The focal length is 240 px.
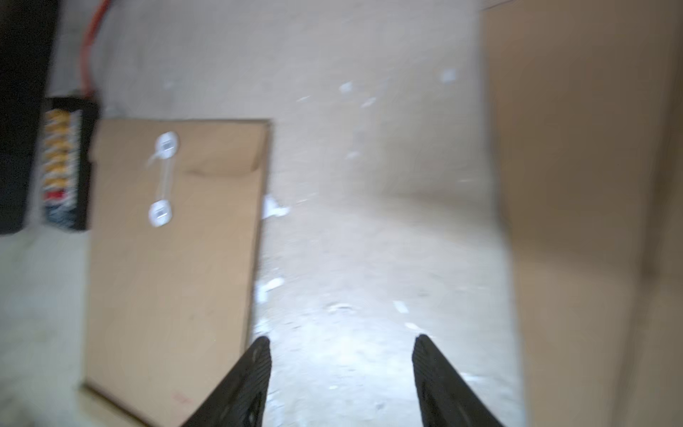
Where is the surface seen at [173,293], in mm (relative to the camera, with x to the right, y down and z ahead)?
(-172, 77, 247)

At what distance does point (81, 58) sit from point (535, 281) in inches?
19.71

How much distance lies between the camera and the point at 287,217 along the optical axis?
0.661ft

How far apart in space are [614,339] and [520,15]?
18.1 centimetres

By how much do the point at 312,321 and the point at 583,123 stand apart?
0.703 feet

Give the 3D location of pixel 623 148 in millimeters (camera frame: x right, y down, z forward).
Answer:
(153, -32, 129)

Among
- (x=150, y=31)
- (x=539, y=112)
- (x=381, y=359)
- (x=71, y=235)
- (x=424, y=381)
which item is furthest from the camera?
(x=71, y=235)

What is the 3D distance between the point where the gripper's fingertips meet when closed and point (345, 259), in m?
0.092

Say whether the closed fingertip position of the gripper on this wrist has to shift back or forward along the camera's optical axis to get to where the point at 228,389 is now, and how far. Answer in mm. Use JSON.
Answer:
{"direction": "back", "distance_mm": 28}

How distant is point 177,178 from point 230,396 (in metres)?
0.235

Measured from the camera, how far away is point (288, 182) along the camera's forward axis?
20.0cm

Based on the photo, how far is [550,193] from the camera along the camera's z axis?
0.140 metres

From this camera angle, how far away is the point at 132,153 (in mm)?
262

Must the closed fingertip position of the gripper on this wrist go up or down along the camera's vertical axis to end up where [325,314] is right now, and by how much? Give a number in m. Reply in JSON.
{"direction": "down", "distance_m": 0.025}

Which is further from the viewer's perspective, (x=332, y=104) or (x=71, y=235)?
(x=71, y=235)

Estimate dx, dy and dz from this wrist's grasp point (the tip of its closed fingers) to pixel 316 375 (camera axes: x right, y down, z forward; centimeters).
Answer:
(-2.0, 7.4, 10.1)

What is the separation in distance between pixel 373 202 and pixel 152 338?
27.7 centimetres

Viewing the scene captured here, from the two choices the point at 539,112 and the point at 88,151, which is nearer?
the point at 539,112

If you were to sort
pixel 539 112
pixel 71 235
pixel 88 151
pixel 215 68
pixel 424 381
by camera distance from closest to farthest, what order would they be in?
pixel 424 381
pixel 539 112
pixel 215 68
pixel 88 151
pixel 71 235

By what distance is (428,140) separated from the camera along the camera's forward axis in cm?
16.4

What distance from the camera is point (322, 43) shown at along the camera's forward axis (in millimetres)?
188

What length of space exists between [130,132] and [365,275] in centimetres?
29.0

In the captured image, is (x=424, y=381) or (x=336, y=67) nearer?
(x=424, y=381)

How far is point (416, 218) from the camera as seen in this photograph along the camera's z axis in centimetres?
16.8

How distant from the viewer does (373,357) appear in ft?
0.590

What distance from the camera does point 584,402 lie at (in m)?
0.136

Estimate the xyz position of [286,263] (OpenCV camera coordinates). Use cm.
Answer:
(-4.5, 4.0, 20.3)
